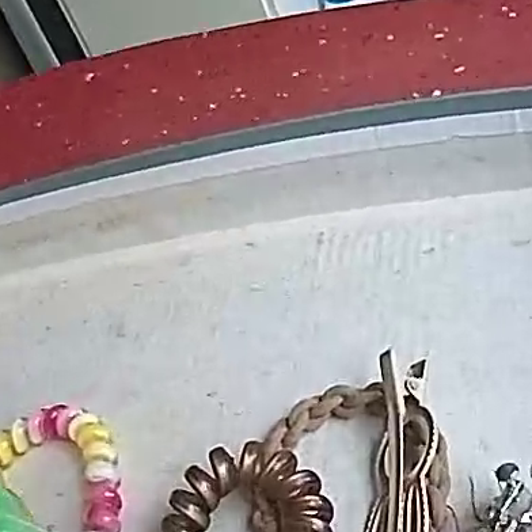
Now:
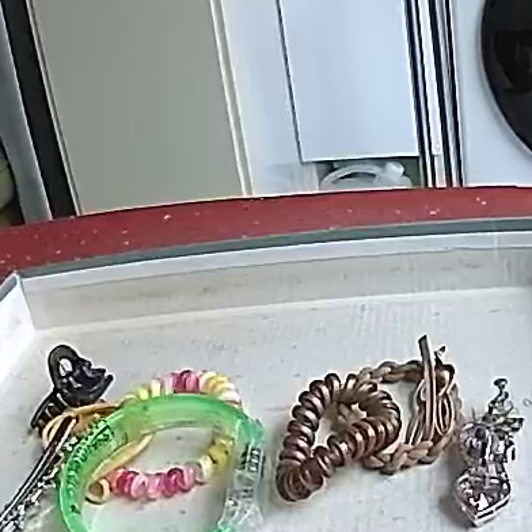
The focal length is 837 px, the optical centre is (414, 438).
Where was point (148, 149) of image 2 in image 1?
out of view
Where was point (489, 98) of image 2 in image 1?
out of view
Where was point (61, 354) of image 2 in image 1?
out of view
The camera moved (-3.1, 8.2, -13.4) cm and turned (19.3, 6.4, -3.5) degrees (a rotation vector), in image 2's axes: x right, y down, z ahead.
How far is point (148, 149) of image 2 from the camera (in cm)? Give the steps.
Match in image 1: out of view, so can't triangulate
Depth by eye ≈ 100.8 cm
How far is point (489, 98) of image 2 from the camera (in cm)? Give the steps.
Match in image 1: out of view, so can't triangulate
Depth by eye ≈ 119.5 cm
